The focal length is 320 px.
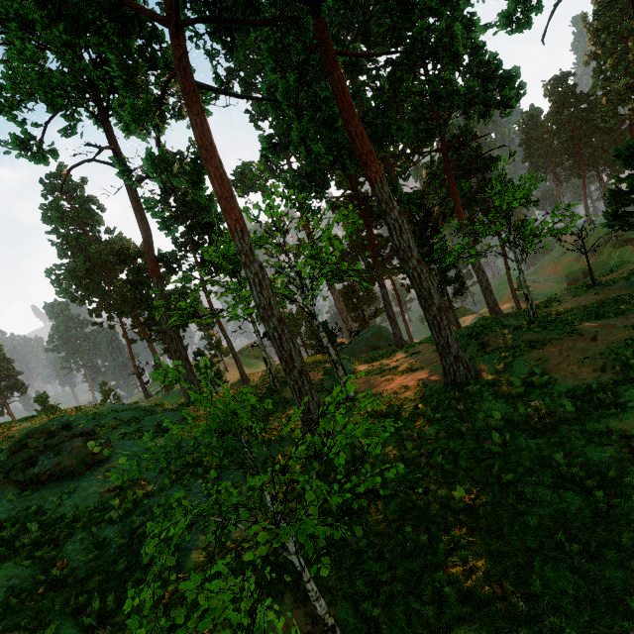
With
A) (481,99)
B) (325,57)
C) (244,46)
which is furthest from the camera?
(244,46)

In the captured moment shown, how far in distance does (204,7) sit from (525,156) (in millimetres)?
88014

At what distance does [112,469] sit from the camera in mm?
11562

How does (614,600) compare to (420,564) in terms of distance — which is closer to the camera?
(614,600)

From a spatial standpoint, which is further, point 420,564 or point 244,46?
point 244,46

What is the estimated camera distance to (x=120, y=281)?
52.7 m

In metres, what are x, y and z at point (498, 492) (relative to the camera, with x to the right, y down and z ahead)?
(4.20, 4.07, 7.33)

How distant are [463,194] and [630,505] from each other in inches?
1350

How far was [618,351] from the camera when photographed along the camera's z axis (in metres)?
10.2

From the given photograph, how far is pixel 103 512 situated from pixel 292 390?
6730 mm

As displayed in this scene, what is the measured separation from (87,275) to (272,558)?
62.7 metres

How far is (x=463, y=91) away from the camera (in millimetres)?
26859

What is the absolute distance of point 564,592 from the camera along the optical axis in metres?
5.01

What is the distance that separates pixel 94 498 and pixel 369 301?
166 ft

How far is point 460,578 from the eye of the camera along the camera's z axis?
5.82 metres

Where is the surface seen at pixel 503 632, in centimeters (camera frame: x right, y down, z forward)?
(284, 480, 482)

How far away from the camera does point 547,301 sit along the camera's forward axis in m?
28.8

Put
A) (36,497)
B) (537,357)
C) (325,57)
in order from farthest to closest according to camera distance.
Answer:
(325,57) > (537,357) > (36,497)

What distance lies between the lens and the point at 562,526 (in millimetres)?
5977

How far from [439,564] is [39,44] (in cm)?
3243

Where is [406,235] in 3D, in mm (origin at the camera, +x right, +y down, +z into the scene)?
(3657, -3333, 12930)

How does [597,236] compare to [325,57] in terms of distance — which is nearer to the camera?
[325,57]

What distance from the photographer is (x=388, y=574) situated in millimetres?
6379
